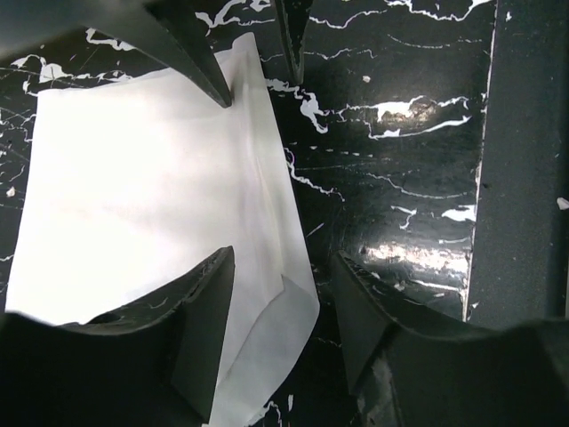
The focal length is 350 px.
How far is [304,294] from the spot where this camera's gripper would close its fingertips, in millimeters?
19

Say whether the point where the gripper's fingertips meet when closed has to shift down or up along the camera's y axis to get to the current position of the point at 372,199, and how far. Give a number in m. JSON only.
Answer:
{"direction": "up", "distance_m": 0.027}

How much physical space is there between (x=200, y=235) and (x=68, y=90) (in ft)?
0.440

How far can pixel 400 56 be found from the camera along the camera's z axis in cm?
16.4

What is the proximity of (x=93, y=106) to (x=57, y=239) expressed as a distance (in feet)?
0.267

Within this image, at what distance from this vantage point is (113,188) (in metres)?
0.191

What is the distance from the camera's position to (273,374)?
15.2 centimetres

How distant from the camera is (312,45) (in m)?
0.177

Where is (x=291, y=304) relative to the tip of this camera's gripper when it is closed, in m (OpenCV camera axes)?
(0.004, 0.020, 0.006)

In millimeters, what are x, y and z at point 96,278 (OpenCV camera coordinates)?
(-100, 33, 182)

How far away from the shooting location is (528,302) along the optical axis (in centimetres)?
14.1

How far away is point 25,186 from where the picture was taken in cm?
20.8

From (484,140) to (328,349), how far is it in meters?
0.117

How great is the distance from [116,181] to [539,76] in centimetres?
21.6

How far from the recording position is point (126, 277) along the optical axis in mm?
178

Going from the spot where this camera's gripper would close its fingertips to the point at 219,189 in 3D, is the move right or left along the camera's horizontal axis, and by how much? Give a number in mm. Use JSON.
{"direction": "left", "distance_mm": 32}

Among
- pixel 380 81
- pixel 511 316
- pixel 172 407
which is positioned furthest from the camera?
pixel 380 81

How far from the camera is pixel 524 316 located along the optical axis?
141mm

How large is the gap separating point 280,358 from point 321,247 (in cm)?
5.2

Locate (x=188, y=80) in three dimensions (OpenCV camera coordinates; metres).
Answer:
(-0.055, -0.076, 0.192)

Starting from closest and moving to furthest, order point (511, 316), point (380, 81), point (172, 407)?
point (172, 407), point (511, 316), point (380, 81)

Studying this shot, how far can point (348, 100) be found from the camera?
0.167 metres

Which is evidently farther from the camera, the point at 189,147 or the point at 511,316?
the point at 189,147

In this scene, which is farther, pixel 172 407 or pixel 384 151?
pixel 384 151

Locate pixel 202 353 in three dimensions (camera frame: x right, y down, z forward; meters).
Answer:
(-0.026, 0.042, 0.106)

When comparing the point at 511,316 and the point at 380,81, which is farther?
the point at 380,81

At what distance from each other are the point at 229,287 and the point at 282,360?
0.039 m
